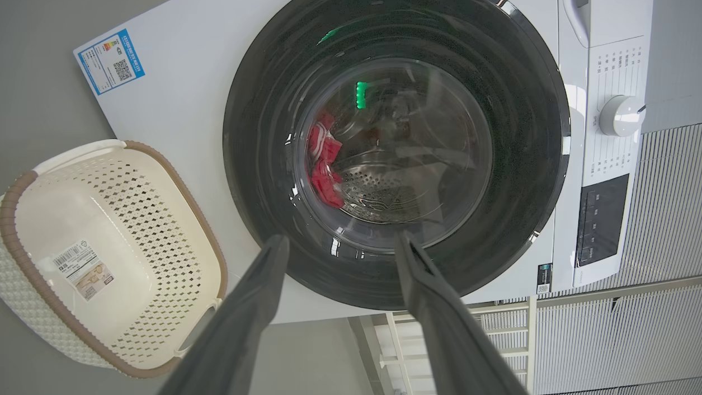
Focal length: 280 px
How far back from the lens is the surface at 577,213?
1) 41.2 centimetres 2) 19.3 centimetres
1
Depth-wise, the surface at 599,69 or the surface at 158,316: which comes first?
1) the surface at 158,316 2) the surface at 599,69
2
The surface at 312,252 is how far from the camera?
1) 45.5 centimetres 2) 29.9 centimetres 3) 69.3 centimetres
1
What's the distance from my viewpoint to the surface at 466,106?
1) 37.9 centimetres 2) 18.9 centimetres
1
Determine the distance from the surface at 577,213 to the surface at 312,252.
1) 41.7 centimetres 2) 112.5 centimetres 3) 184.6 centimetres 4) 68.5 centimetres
1
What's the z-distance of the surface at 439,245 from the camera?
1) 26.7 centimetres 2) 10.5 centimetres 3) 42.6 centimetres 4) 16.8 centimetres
3
